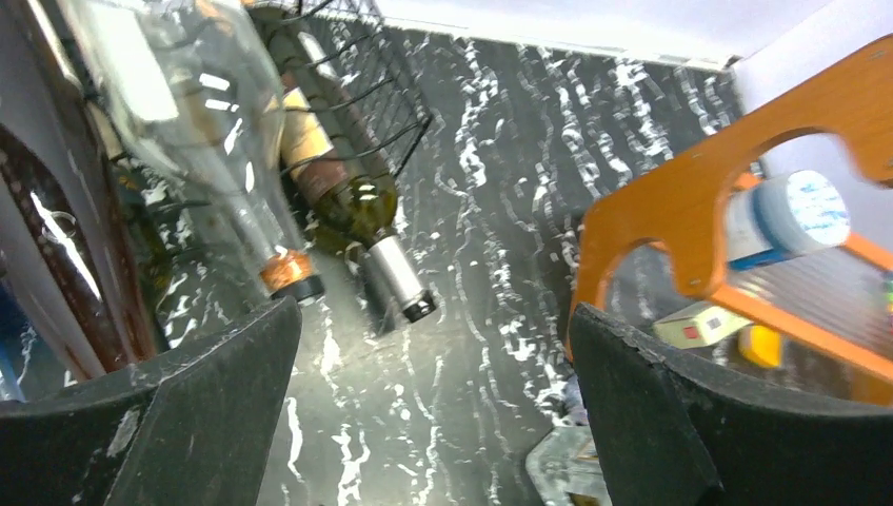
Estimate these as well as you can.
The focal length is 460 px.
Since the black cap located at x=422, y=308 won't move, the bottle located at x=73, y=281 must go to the right in the image to meet it.
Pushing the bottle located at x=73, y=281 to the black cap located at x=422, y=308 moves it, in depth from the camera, farther
